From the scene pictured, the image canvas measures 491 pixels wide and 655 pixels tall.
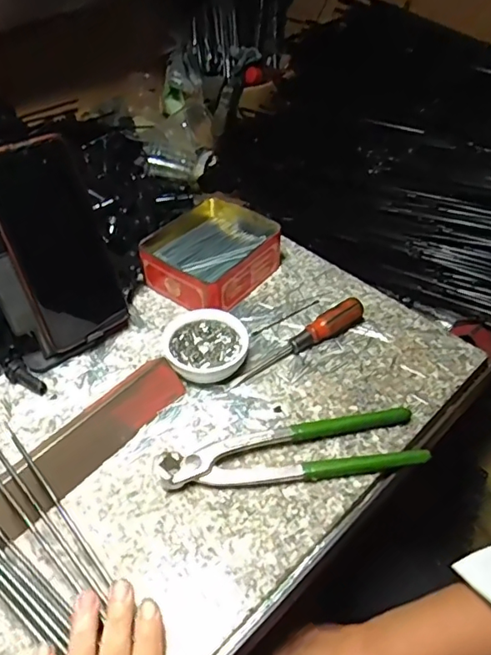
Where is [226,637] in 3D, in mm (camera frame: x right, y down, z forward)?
(-11, 186, 325)

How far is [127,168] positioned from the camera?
0.694 metres

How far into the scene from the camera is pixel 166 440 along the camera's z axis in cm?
42.3

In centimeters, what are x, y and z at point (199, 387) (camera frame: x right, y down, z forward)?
(-3.9, 5.1, 46.0)

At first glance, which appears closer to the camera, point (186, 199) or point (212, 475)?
point (212, 475)

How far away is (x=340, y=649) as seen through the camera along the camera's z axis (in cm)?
39.3

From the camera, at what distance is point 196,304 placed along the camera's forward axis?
0.512 m

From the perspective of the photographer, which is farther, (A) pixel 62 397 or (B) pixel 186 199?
(B) pixel 186 199

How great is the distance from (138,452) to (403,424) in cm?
21.3

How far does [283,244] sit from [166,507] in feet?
1.101

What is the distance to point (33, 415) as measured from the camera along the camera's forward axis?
0.441 meters

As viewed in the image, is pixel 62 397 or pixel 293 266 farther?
pixel 293 266

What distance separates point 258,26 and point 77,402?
0.610 meters

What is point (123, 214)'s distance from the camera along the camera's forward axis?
1.902 ft

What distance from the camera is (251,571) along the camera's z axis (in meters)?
0.353

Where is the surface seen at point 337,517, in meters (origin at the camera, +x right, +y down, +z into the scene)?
(0.065, 0.134, 0.381)

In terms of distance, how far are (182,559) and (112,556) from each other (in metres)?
0.047

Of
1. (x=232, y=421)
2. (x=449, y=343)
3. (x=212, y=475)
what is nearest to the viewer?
(x=212, y=475)

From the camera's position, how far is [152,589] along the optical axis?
0.345m

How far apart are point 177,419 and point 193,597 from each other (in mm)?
138

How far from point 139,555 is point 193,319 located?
0.689 ft

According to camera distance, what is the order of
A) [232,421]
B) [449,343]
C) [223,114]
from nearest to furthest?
[232,421]
[449,343]
[223,114]

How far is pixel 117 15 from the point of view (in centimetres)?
65.9
